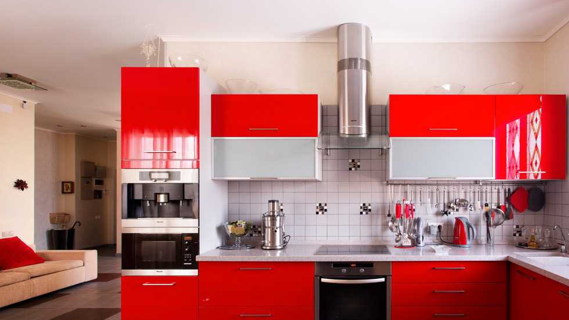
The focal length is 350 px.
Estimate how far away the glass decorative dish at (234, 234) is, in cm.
292.0
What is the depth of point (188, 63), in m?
2.908
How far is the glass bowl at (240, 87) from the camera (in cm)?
302.3
